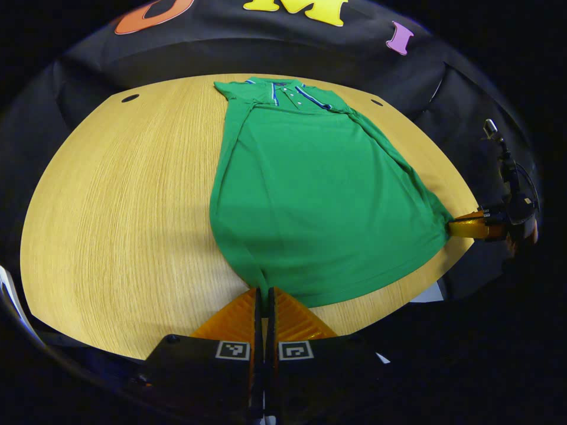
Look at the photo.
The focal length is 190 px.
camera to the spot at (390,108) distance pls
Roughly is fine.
22 inches

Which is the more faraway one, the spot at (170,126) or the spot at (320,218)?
The spot at (170,126)

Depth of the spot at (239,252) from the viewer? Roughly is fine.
6 inches

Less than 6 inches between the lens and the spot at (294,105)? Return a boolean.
False

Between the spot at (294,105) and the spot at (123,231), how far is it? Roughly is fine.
15 inches

